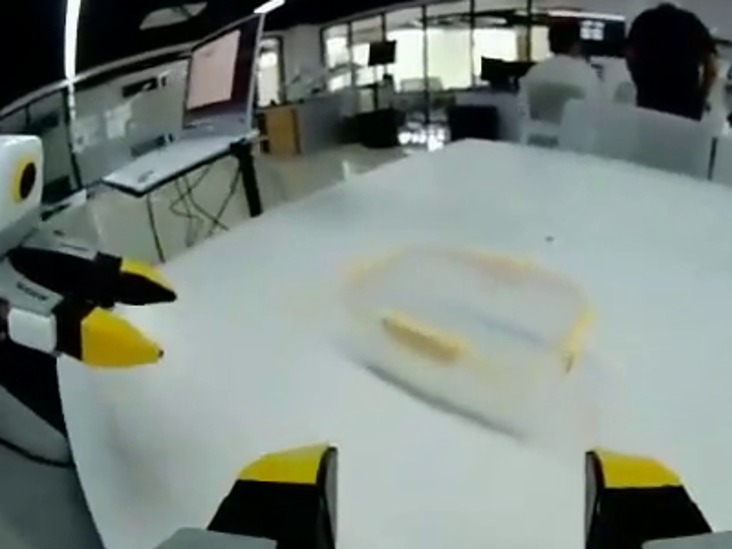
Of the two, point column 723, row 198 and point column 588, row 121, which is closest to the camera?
point column 723, row 198
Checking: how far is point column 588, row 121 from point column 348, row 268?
0.877 m
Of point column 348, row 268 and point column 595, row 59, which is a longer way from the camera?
point column 595, row 59
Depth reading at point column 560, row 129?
0.971 m
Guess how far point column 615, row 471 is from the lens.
0.074 m
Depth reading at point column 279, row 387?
0.313 m
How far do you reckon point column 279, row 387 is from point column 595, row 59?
3.477 m
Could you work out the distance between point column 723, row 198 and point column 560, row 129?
0.525 m
